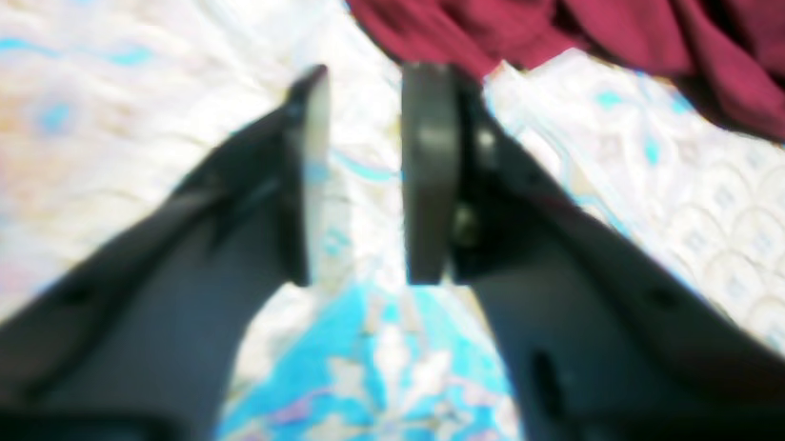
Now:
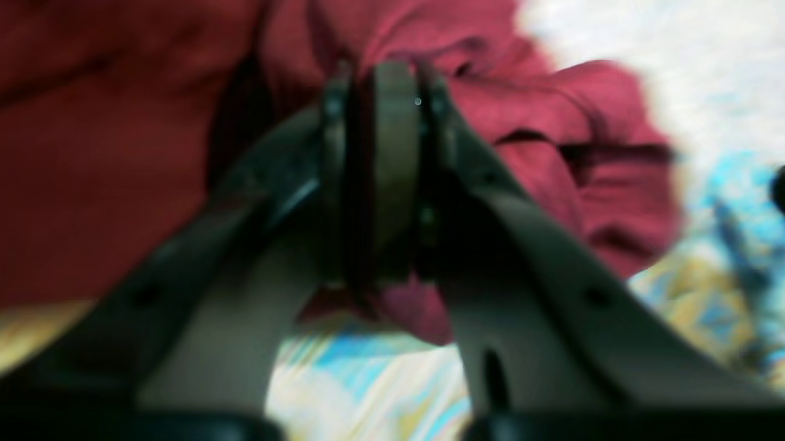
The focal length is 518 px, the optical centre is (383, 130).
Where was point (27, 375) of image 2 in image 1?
on the gripper
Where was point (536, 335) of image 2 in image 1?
on the gripper
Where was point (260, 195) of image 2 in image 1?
on the gripper
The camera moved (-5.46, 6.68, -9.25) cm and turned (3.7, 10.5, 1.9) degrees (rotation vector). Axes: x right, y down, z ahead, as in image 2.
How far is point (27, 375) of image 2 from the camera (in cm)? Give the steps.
In image 1: it moves with the camera, so can't triangulate
Estimated depth ≈ 5.1 cm
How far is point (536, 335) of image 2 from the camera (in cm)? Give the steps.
In image 1: it moves with the camera, so can't triangulate
Estimated depth ≈ 6.4 cm
